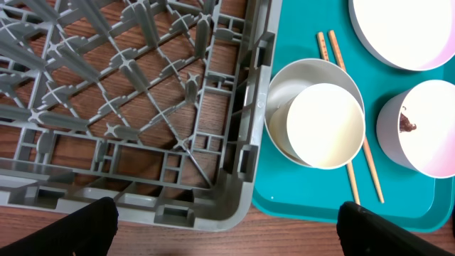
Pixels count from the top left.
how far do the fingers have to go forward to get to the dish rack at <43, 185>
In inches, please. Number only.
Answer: 2.7
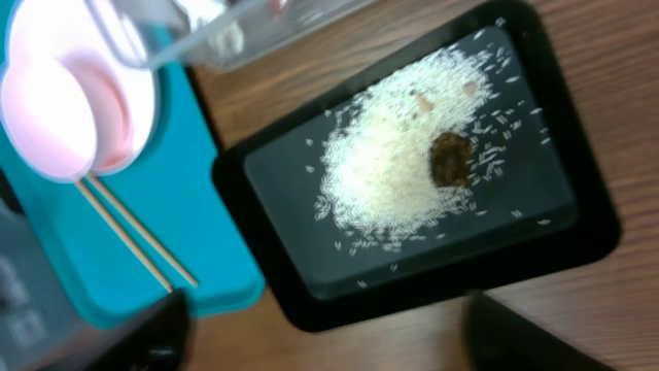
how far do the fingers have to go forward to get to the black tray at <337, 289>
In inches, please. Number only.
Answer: 7.4
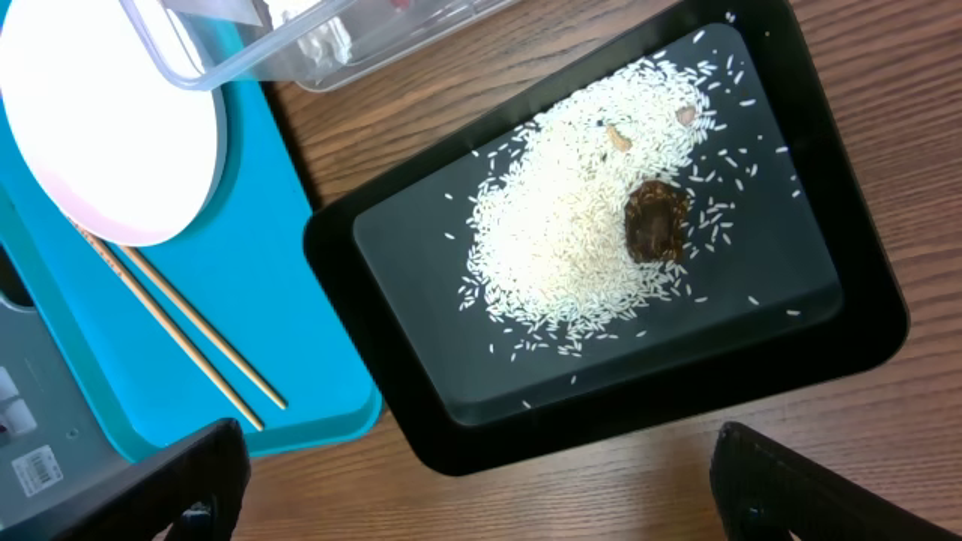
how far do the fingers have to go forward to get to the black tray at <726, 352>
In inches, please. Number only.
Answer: 6.3
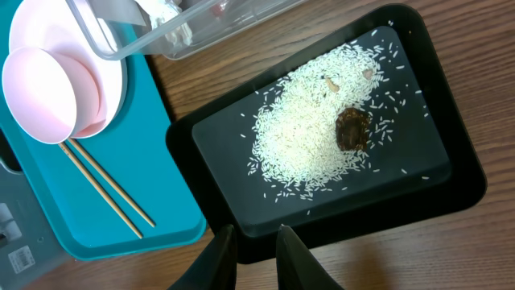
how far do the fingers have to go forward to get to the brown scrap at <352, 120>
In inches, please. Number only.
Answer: 6.5
